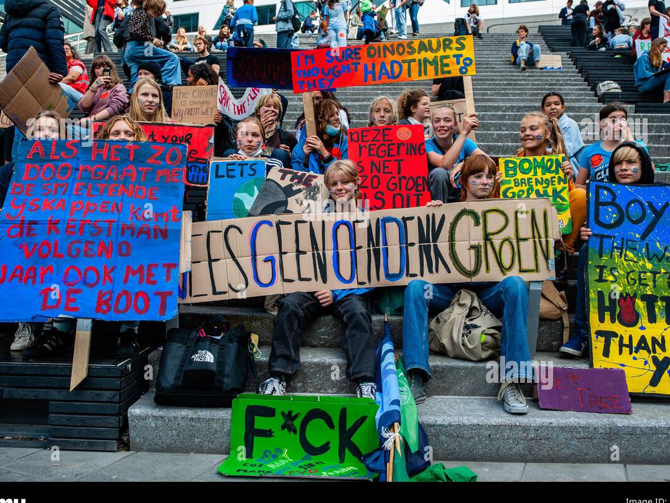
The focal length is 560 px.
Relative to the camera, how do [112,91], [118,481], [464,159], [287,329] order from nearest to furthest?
1. [118,481]
2. [287,329]
3. [464,159]
4. [112,91]

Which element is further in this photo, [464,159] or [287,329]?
[464,159]

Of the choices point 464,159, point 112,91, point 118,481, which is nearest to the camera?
point 118,481

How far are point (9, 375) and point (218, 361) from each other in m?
1.32

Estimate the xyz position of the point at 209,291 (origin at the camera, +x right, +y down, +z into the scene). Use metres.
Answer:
(-0.87, 0.27, 3.87)

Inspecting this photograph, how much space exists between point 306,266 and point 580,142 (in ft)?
10.5

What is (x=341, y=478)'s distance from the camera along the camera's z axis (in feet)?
9.28

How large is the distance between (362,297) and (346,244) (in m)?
0.39

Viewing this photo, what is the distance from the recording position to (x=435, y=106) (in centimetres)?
546

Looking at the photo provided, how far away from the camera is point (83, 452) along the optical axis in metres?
3.30

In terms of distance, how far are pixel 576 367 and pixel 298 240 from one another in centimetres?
195

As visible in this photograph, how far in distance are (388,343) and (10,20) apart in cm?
577

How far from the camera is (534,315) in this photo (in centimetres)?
351

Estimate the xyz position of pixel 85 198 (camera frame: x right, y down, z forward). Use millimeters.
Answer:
(-1670, -352, 3723)

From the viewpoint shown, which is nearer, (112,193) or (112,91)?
(112,193)

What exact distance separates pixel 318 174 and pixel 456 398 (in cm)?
204

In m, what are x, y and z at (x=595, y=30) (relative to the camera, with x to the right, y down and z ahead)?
(7.36, -6.24, 15.58)

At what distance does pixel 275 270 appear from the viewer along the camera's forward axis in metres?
3.84

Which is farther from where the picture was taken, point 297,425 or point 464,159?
point 464,159

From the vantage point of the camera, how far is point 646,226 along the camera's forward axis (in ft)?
12.1

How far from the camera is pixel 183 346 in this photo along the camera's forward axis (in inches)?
137

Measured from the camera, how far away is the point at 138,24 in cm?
723

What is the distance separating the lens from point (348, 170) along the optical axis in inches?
158
